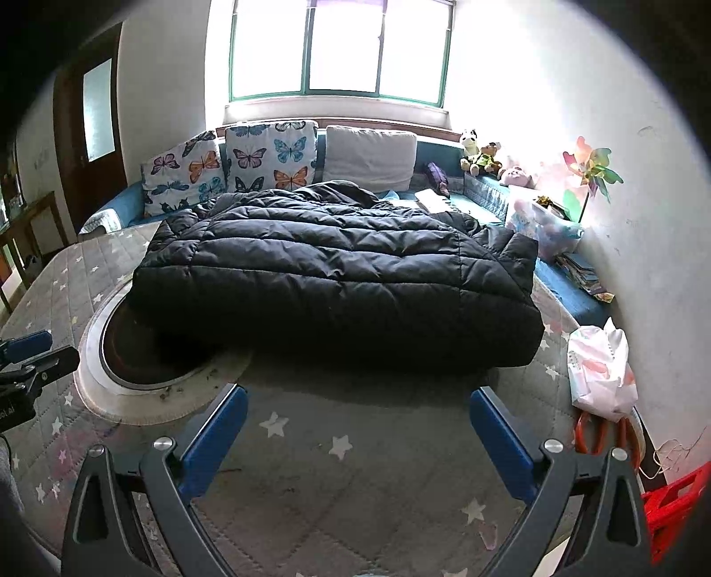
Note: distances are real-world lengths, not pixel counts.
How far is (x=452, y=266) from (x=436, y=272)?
0.018m

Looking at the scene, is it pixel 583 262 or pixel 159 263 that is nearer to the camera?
pixel 159 263

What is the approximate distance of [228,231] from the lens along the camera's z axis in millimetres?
248

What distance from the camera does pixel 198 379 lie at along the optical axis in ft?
0.698

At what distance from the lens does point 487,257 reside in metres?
0.232

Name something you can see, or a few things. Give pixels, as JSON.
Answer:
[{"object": "tissue pack", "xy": [599, 368]}, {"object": "red stool", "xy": [675, 501]}]

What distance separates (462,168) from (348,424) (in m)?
2.296

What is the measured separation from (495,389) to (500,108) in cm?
237.8

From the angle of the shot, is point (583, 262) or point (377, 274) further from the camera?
point (583, 262)

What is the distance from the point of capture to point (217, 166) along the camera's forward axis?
1.538 meters

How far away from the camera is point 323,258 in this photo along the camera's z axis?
0.226 meters

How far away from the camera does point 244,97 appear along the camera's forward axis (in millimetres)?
1941

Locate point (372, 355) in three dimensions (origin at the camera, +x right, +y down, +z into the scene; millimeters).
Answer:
(12, 40, 215)

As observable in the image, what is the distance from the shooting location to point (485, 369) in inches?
9.65

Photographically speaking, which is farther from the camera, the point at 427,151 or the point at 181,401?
the point at 427,151

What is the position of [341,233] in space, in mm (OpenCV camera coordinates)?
(-16, -70, 256)

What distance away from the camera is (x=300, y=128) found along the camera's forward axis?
150.0 centimetres

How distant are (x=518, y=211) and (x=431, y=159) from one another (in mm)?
923
